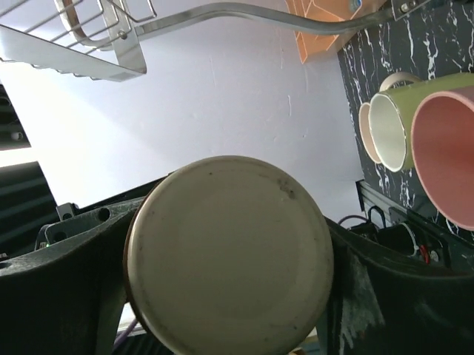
The gripper's remaining advance to be level with the salmon-red cup @ (443, 121) is 0.079 m.
The horizontal offset in the image from the tool tip to the salmon-red cup @ (443, 121) is 0.156 m right.
